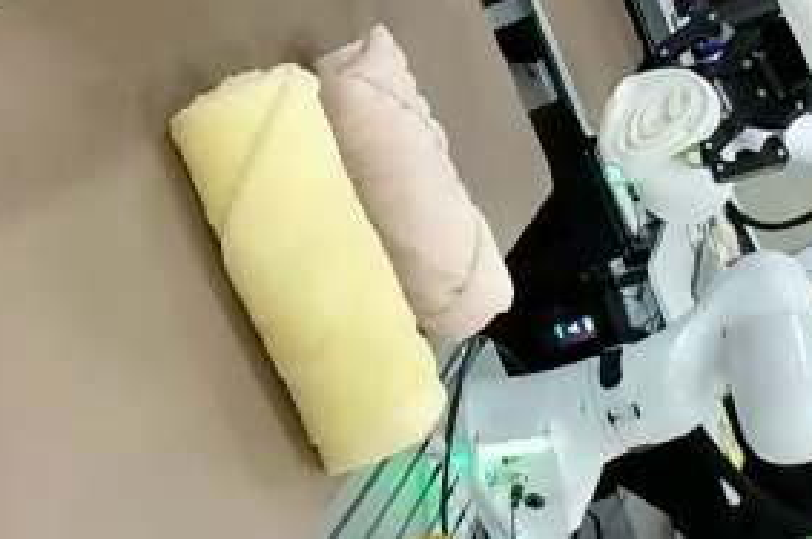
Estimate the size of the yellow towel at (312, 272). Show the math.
True size ≈ 21.0 cm
Opposite edges: (230, 78), (389, 453)
Size in the image = √((389 − 230)² + (453 − 78)²) = 407 px
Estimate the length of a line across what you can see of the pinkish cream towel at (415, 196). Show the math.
True size ≈ 20.9 cm
Opposite edges: (345, 48), (478, 328)
Size in the image = √((478 − 345)² + (328 − 48)²) = 310 px
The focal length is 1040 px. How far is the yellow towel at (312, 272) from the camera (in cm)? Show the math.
Distance from the camera = focal length × true size ÷ size in the image = 1040 × 21.0 ÷ 407 = 53.7 cm
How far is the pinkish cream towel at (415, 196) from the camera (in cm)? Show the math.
Distance from the camera = focal length × true size ÷ size in the image = 1040 × 20.9 ÷ 310 = 70.1 cm
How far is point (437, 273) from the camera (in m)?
0.688
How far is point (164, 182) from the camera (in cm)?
51.1
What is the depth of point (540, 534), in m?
1.068
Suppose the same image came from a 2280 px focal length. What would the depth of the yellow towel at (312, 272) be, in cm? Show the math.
Distance from the camera = focal length × true size ÷ size in the image = 2280 × 21.0 ÷ 407 = 117.6 cm
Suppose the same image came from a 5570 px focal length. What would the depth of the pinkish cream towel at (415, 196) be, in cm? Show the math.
Distance from the camera = focal length × true size ÷ size in the image = 5570 × 20.9 ÷ 310 = 375.5 cm
